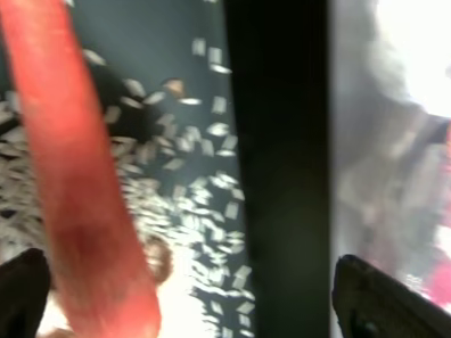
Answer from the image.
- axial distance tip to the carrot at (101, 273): 7 mm
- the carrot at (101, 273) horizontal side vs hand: left
